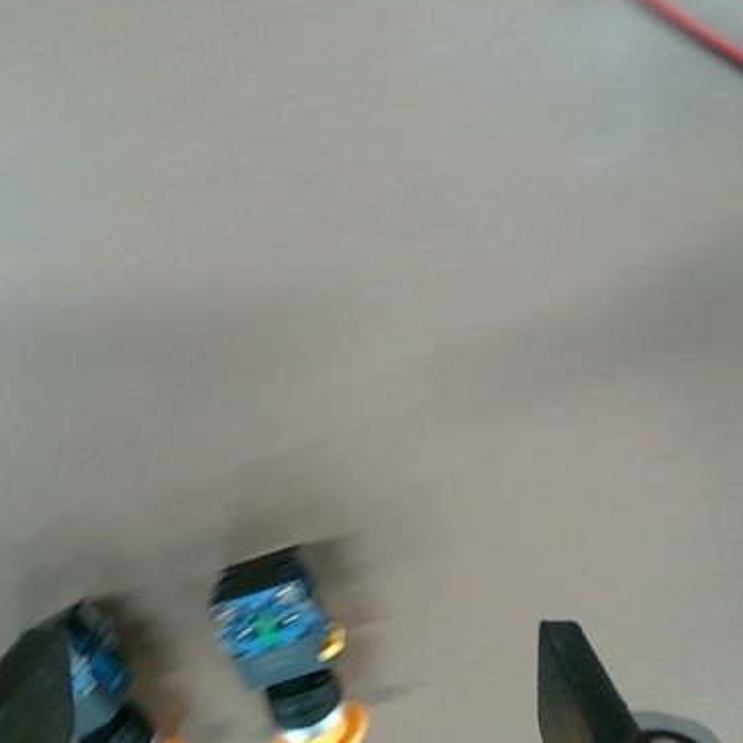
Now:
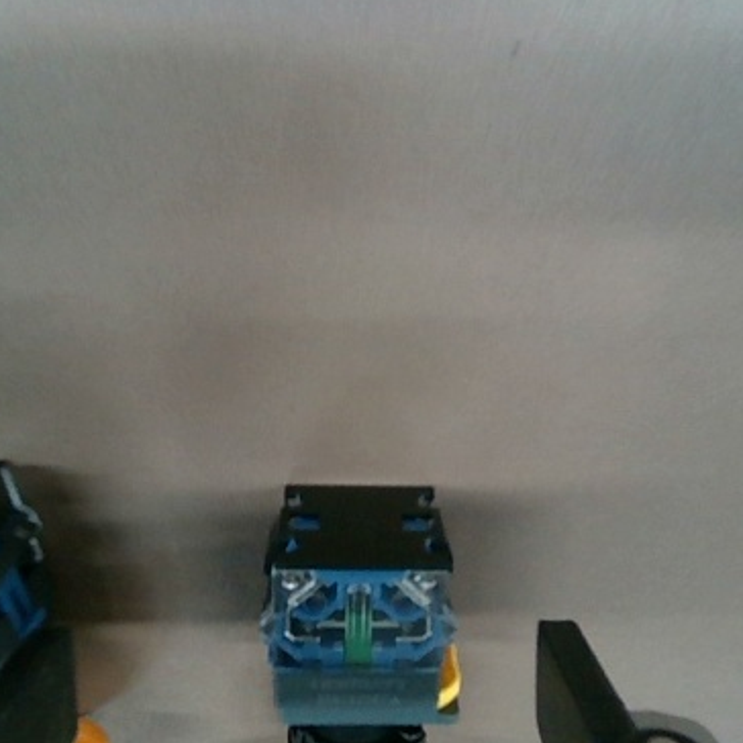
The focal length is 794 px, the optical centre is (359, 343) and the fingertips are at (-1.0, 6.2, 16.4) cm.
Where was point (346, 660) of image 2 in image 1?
[265, 645]
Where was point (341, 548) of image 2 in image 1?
[244, 585]
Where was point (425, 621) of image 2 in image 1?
[298, 610]
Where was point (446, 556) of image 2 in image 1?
[302, 570]
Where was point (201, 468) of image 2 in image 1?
[181, 572]
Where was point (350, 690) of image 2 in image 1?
[274, 661]
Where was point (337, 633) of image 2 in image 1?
[255, 632]
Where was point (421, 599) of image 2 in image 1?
[293, 598]
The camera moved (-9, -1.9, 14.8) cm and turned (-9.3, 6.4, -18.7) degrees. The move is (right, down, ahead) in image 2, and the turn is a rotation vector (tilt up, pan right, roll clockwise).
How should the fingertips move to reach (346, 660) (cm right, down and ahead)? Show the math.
In image 1: (265, 645)
Lens distortion: small
With the camera's turn undone = (265, 645) rotated by (9.3, -6.4, 18.7) degrees = (110, 454)
Parallax in x = 110 - 346 = -236 px
Pixels from centre = 110 - 359 = -249 px
Depth = (focal length · move right - pixels from centre · move ahead) / parallax = (794 · (-9) - (-249) · 14.8) / (-236) = (-7146 - (-3685.2)) / (-236) = -3460.8 / (-236) = 14.7 cm
Right of the camera = (x - centre x) · depth / focal length = (346 - 359) · 14.7 / 794 = -0.2 cm
Down from the camera = (y - centre y) · depth / focal length = (660 - 343) · 14.7 / 794 = 5.9 cm
From the fingertips = (right, down, depth) - fingertips = (-0.2, 5.9, 14.7) - (-1.0, 6.2, 16.4) = (0.8, -0.3, -1.7) cm
Between the fingers? yes
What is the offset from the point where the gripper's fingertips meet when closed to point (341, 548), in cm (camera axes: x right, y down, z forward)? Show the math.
In image 1: (244, 585)
Lens distortion: small
With the camera's turn undone = (244, 585) rotated by (9.3, -6.4, 18.7) degrees = (107, 393)
Parallax in x = 107 - 341 = -234 px
Pixels from centre = 107 - 359 = -252 px
Depth = (focal length · move right - pixels from centre · move ahead) / parallax = (794 · (-9) - (-252) · 14.8) / (-234) = (-7146 - (-3729.6)) / (-234) = -3416.4 / (-234) = 14.6 cm
Right of the camera = (x - centre x) · depth / focal length = (341 - 359) · 14.6 / 794 = -0.3 cm
Down from the camera = (y - centre y) · depth / focal length = (548 - 343) · 14.6 / 794 = 3.8 cm
From the fingertips = (right, down, depth) - fingertips = (-0.3, 3.8, 14.6) - (-1.0, 6.2, 16.4) = (0.7, -2.4, -1.8) cm
Between the fingers? no
